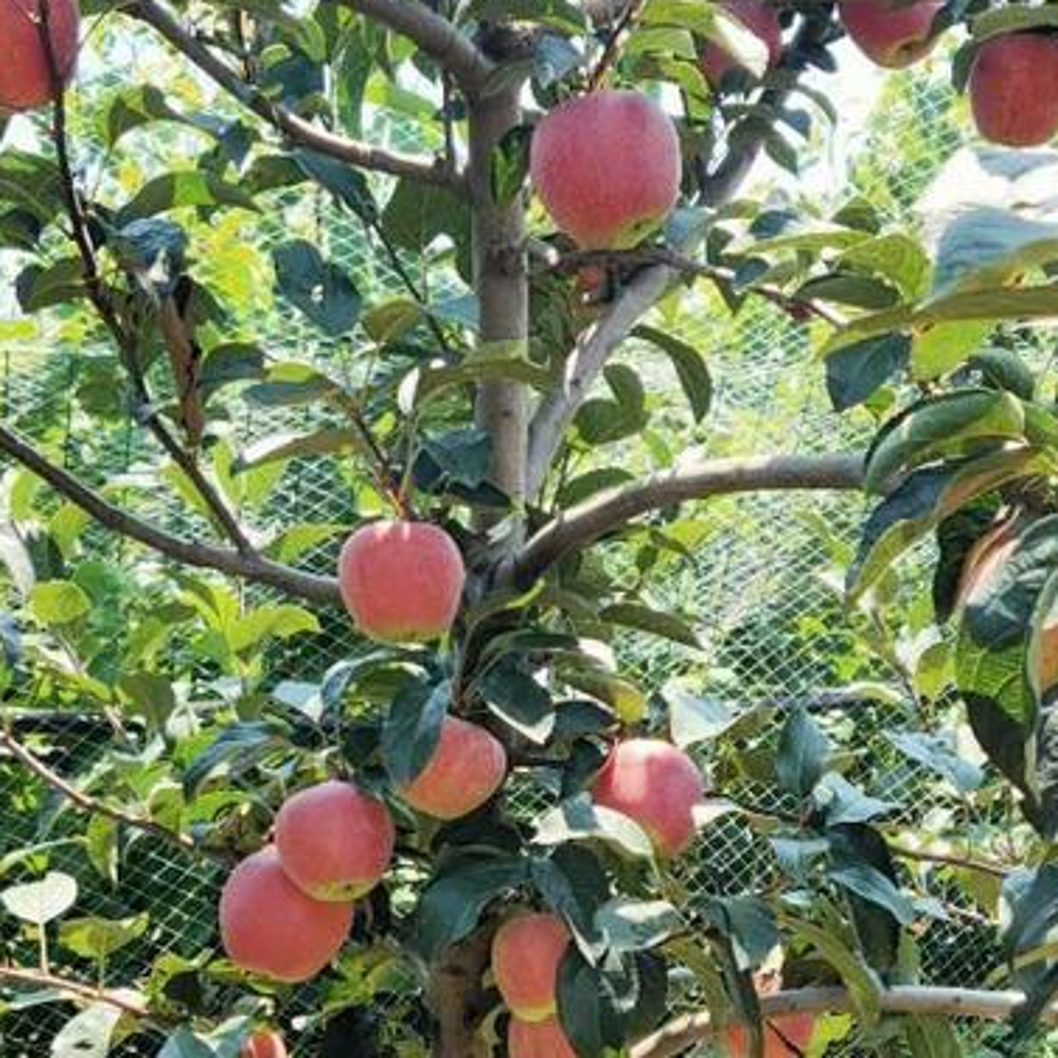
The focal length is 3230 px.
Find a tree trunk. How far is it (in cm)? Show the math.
Pixel: (500, 290)
Endpoints: (489, 520), (495, 94)
Span in pixels = sqrt((495 - 489)^2 + (520 - 94)^2) = 426 px
Physical span: about 26.0 cm
Depth = focal length * physical span / span in pixels = 3230 * 26.0 / 426 = 197.1 cm
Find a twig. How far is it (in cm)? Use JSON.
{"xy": [46, 464], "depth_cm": 192.5}
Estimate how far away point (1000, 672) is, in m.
1.526
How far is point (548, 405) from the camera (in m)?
2.101
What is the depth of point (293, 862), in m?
1.951
